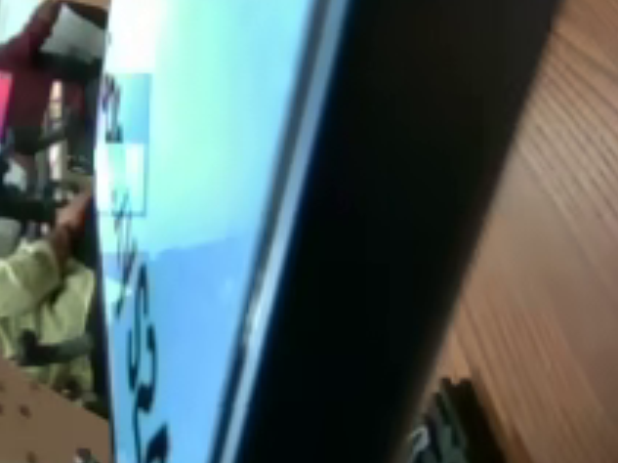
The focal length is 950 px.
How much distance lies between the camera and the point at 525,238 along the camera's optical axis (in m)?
0.582

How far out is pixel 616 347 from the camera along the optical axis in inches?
19.67

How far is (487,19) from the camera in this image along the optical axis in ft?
0.124

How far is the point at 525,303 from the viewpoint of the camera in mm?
572

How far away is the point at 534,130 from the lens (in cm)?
58.9

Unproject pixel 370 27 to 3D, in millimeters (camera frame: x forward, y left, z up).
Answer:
(37, -2, 8)

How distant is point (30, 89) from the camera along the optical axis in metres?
3.386

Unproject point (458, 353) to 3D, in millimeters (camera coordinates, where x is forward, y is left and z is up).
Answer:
(630, -92, -76)

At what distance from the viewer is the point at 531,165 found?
587mm

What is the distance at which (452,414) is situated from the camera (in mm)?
593
